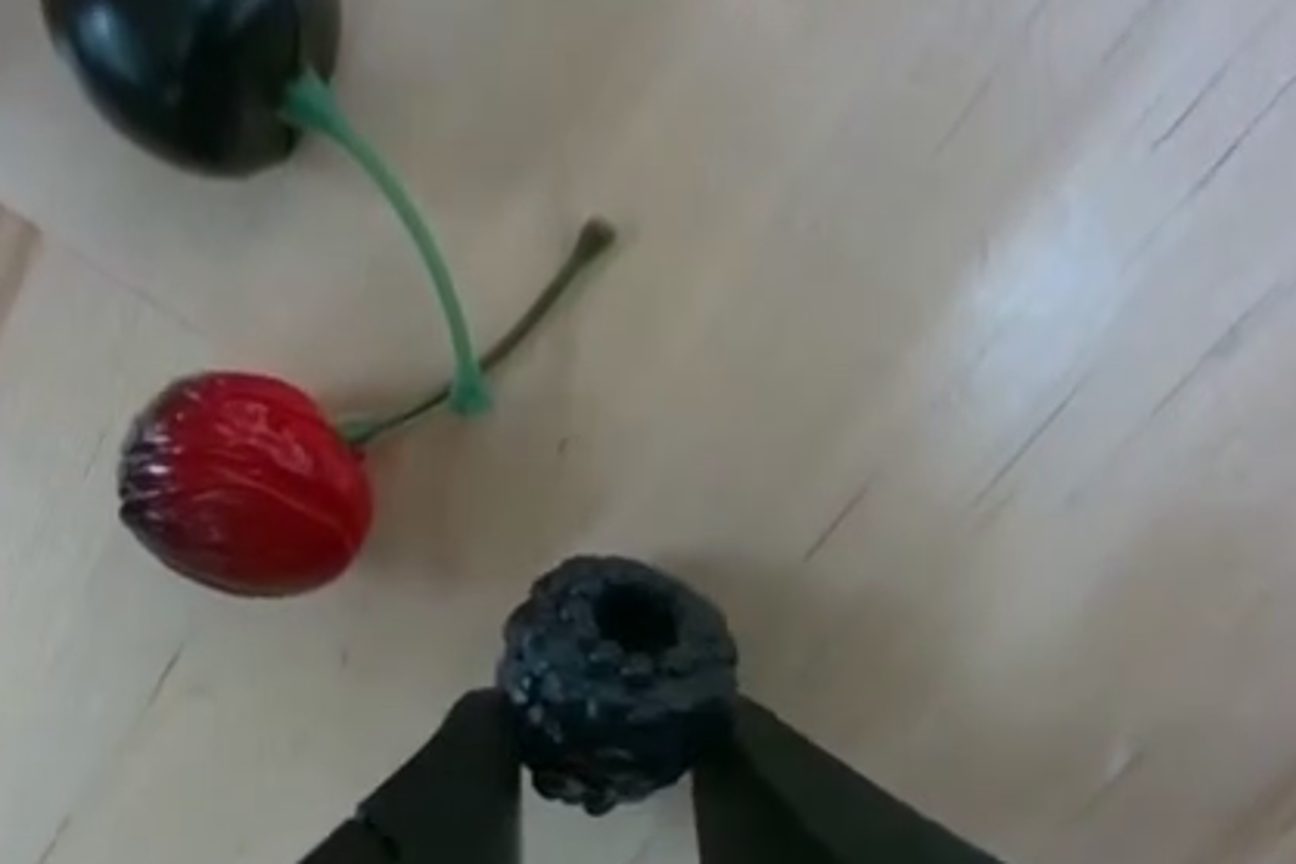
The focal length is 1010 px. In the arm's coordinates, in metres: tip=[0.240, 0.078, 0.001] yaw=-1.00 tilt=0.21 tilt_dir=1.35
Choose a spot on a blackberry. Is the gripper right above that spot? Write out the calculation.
Blackberry: at (616, 669)
Where the gripper would land: (605, 735)
Gap right in the picture ≈ 0.002 m
Gap up in the picture ≈ 0.011 m
Picture right, in the arm's axes = (cos(yaw), sin(yaw)) = (cos(-1.00), sin(-1.00)) = (0.540, -0.841)
Picture up, in the arm's axes = (-sin(yaw), cos(yaw)) = (0.841, 0.540)
Move = gap right × picture right + gap up × picture up = 0.002 × (0.540, -0.841) + 0.011 × (0.841, 0.540) = (0.010, 0.004) m
Target = tip + move = (0.240, 0.078) + (0.010, 0.004) = (0.250, 0.082) m
Distance to move = √(0.010² + 0.004²) = 0.011 m
Lined up (within 0.02 m)? 0.011 < 0.02, so yes
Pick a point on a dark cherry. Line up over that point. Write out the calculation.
Dark cherry: at (188, 57)
Where the gripper would land: (605, 735)
Gap right in the picture ≈ -0.037 m
Gap up in the picture ≈ 0.066 m
Picture right, in the arm's axes = (cos(yaw), sin(yaw)) = (cos(-1.00), sin(-1.00)) = (0.540, -0.841)
Picture up, in the arm's axes = (-sin(yaw), cos(yaw)) = (0.841, 0.540)
Move = gap right × picture right + gap up × picture up = -0.037 × (0.540, -0.841) + 0.066 × (0.841, 0.540) = (0.036, 0.067) m
Target = tip + move = (0.240, 0.078) + (0.036, 0.067) = (0.276, 0.145) m
Distance to move = √(0.036² + 0.067²) = 0.076 m
Lined up already (within 0.02 m)? 0.076 ≥ 0.02, so no
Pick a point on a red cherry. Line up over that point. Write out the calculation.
Red cherry: at (243, 489)
Where the gripper would land: (605, 735)
Gap right in the picture ≈ -0.036 m
Gap up in the picture ≈ 0.028 m
Picture right, in the arm's axes = (cos(yaw), sin(yaw)) = (cos(-1.00), sin(-1.00)) = (0.540, -0.841)
Picture up, in the arm's axes = (-sin(yaw), cos(yaw)) = (0.841, 0.540)
Move = gap right × picture right + gap up × picture up = -0.036 × (0.540, -0.841) + 0.028 × (0.841, 0.540) = (0.004, 0.045) m
Target = tip + move = (0.240, 0.078) + (0.004, 0.045) = (0.244, 0.123) m
Distance to move = √(0.004² + 0.045²) = 0.045 m
Lined up already (within 0.02 m)? 0.045 ≥ 0.02, so no
